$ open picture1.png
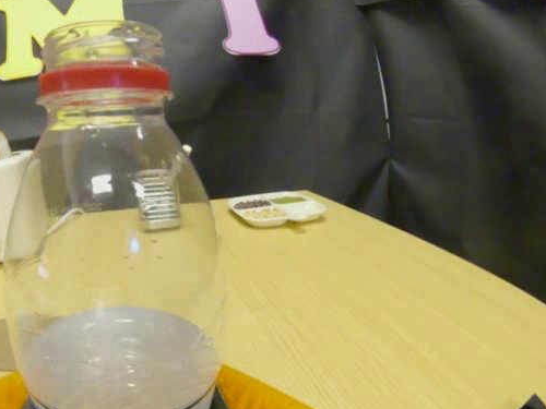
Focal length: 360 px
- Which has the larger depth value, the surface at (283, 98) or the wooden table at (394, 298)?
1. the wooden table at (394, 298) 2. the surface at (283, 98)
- 2. the surface at (283, 98)
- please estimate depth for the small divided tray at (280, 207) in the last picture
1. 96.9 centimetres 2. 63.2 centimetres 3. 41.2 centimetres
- 2. 63.2 centimetres
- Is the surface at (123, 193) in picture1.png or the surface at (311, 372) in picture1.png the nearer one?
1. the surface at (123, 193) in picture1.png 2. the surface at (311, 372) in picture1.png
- 1. the surface at (123, 193) in picture1.png
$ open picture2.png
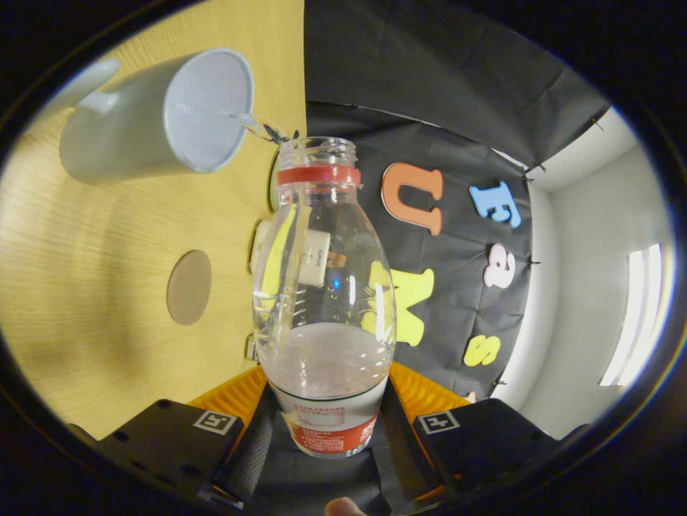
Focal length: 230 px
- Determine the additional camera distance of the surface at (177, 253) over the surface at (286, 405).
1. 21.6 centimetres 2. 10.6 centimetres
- 2. 10.6 centimetres
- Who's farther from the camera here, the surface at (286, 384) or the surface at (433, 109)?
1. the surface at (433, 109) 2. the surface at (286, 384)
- 1. the surface at (433, 109)
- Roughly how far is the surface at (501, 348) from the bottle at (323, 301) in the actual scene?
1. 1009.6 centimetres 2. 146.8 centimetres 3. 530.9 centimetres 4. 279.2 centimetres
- 2. 146.8 centimetres
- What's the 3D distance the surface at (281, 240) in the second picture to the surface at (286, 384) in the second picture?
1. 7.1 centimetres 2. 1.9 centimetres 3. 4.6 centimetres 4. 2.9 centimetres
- 1. 7.1 centimetres
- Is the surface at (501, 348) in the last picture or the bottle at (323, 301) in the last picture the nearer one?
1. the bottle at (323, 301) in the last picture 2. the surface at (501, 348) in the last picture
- 1. the bottle at (323, 301) in the last picture
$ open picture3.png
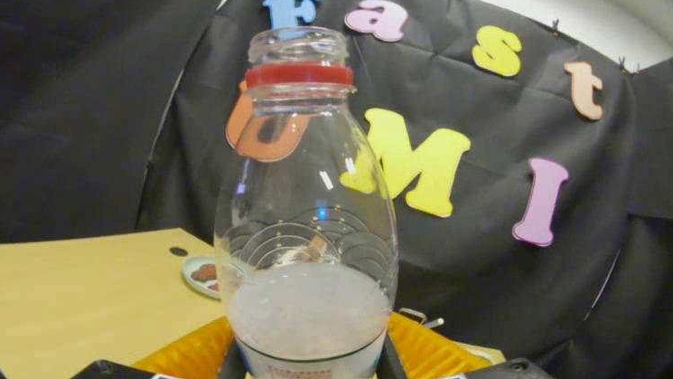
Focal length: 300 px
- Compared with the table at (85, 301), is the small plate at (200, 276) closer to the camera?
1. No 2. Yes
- 1. No
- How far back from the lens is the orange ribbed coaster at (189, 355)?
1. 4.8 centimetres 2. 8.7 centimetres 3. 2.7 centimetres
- 2. 8.7 centimetres
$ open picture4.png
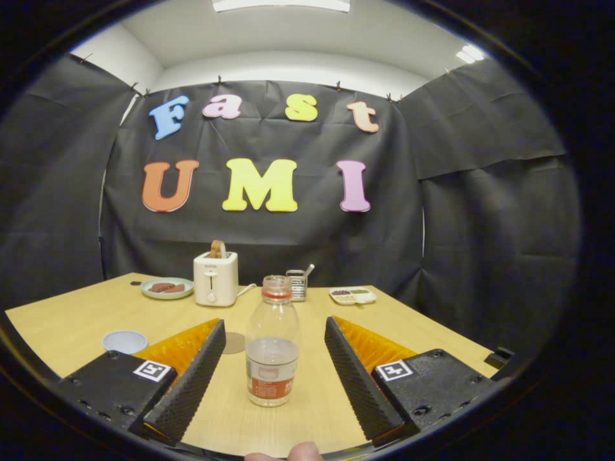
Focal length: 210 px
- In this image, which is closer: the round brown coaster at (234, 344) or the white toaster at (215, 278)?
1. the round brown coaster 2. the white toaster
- 1. the round brown coaster
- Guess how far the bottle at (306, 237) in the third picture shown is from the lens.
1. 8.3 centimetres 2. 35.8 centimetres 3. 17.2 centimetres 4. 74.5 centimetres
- 1. 8.3 centimetres
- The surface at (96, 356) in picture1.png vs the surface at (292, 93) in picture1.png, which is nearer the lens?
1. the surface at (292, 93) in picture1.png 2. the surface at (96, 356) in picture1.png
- 2. the surface at (96, 356) in picture1.png
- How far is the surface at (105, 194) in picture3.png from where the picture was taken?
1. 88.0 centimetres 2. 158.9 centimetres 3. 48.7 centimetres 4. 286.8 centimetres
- 1. 88.0 centimetres
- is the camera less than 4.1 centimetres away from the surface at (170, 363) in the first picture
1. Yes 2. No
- 2. No
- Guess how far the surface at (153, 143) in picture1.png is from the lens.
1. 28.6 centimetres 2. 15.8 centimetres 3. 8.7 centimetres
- 3. 8.7 centimetres
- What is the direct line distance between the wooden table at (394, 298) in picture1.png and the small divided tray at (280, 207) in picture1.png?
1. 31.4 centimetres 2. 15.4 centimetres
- 1. 31.4 centimetres
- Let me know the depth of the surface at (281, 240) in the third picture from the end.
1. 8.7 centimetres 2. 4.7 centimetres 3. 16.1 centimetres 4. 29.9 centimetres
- 1. 8.7 centimetres
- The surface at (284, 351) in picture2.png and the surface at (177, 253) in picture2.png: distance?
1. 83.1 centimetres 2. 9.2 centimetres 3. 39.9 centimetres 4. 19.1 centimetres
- 4. 19.1 centimetres
